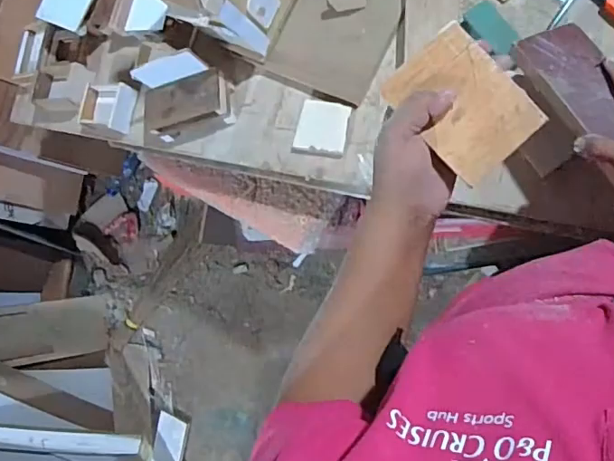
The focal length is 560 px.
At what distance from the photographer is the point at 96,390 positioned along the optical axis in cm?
162.9

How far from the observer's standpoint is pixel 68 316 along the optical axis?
1.61 m

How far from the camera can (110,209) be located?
5.630 feet

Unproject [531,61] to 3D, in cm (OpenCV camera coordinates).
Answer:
(21.3, -16.3, 48.7)

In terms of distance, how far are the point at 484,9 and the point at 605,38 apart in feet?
0.49

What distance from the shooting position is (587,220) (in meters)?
0.56

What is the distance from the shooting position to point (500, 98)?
38.3cm

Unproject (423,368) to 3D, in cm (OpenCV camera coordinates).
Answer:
(6.3, 7.7, 29.9)

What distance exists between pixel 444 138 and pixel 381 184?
58 millimetres

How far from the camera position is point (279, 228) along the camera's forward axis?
2.589 feet

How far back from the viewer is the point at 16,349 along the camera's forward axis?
4.704 feet

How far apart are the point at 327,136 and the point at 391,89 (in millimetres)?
256

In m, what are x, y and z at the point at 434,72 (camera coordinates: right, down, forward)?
(0.091, -0.115, 0.388)

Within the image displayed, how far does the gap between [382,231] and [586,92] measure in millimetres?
253

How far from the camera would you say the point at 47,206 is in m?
1.63

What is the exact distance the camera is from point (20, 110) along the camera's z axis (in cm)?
92.5
